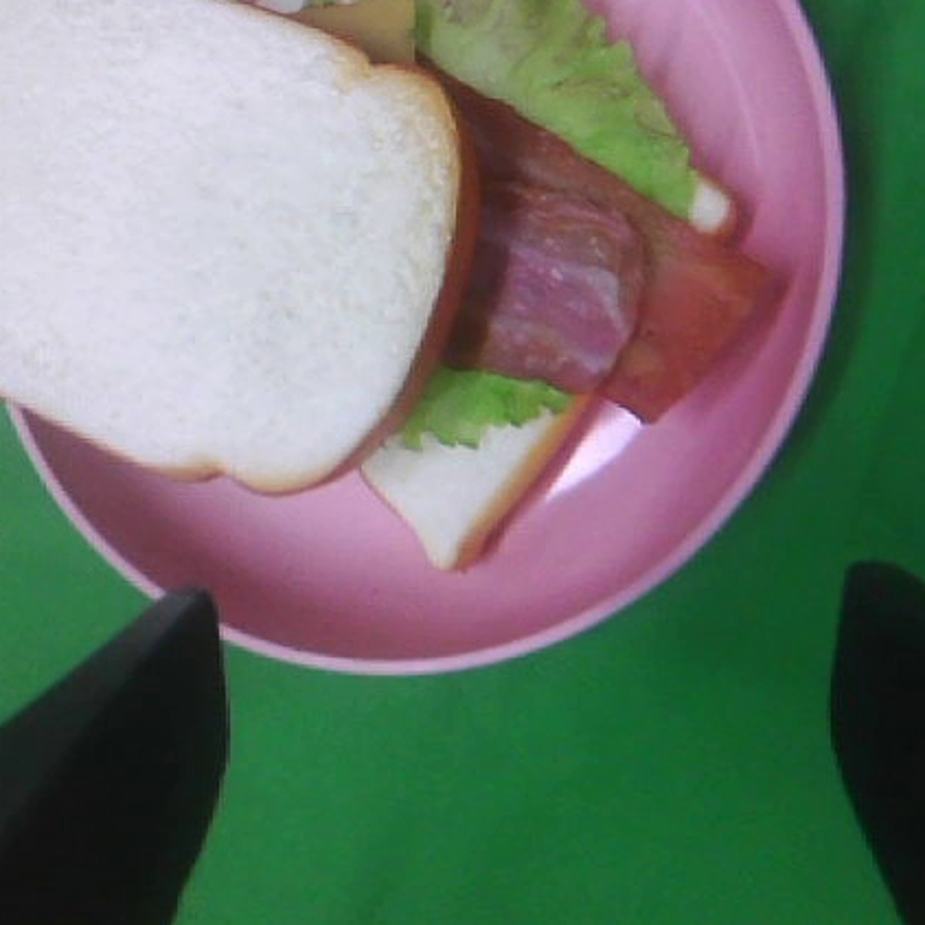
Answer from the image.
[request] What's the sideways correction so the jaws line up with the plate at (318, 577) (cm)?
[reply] Left: 4.5 centimetres
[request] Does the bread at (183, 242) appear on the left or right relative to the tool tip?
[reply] Left
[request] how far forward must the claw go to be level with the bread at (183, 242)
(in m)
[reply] ~0.131 metres
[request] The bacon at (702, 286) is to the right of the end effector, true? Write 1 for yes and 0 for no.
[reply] 1
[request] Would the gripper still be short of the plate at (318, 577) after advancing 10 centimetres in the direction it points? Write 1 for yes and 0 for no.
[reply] 1
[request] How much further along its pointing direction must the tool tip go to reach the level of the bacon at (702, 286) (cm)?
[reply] ~12.5 centimetres
